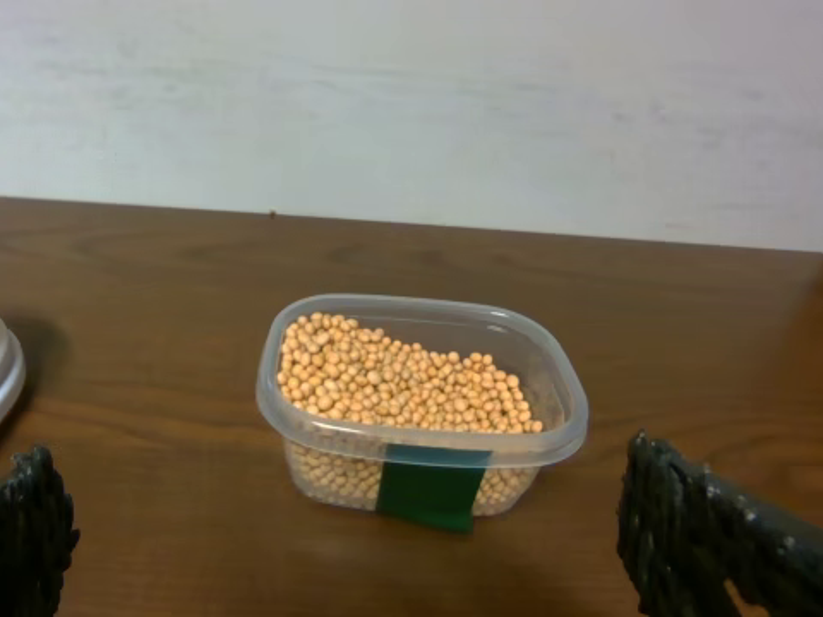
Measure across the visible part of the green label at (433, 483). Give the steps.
True size ≈ 4.7 cm
Edge pixels: (382, 472), (476, 492)
Size in pixels = √((476 − 382)² + (492 − 472)²) = 96 px
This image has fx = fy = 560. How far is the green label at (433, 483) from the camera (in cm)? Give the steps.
Depth = focal length × true size / size in pixels = 560 × 4.7 / 96 = 27.4 cm
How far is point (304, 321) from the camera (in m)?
0.304
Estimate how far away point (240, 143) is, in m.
0.572
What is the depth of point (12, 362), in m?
0.333
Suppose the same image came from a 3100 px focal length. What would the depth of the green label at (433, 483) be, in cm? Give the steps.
Depth = focal length × true size / size in pixels = 3100 × 4.7 / 96 = 151.8 cm
